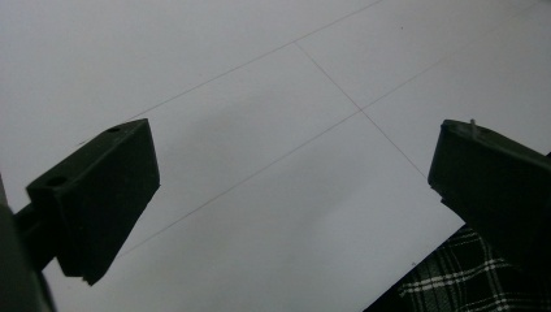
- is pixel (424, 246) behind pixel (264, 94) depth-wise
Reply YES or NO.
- NO
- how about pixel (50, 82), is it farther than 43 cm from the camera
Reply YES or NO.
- NO
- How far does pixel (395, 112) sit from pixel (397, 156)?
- 4.0 cm
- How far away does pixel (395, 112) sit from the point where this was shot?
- 22.6 cm
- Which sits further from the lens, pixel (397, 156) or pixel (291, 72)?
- pixel (291, 72)
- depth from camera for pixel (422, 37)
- 26.5 cm
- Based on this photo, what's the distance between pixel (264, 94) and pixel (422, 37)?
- 16.5 cm
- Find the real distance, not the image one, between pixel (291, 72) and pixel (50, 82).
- 20.1 cm
